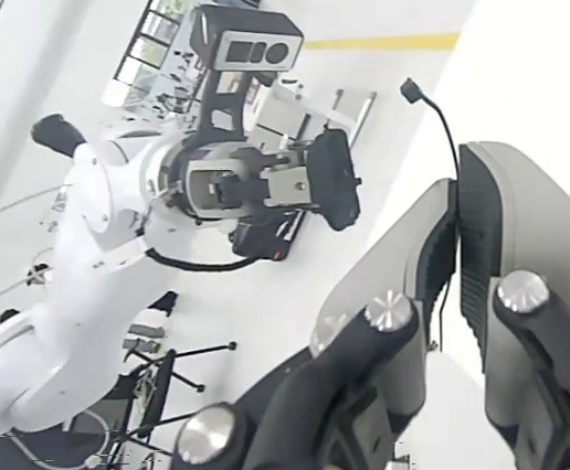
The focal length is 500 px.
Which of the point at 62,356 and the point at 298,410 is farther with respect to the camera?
the point at 62,356

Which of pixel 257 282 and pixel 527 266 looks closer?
pixel 527 266

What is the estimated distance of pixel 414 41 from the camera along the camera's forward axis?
8.761ft

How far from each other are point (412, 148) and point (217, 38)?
0.554 metres

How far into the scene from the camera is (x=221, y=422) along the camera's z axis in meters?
0.083

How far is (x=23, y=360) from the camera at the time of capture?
554 mm

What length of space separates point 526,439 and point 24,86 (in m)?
8.155

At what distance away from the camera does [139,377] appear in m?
4.217

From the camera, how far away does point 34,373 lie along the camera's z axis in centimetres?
55.2

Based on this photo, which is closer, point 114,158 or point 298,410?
point 298,410

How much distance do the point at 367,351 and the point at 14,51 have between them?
8.211 meters

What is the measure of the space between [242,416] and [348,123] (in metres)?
3.091

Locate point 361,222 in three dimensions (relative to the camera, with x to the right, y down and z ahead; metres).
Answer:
(0.418, -0.071, 2.621)

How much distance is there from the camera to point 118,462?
4.825 m

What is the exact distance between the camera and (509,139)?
0.577 metres

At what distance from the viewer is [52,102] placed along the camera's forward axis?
24.353ft

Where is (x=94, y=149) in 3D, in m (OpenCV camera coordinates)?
(-0.137, -0.071, 0.451)

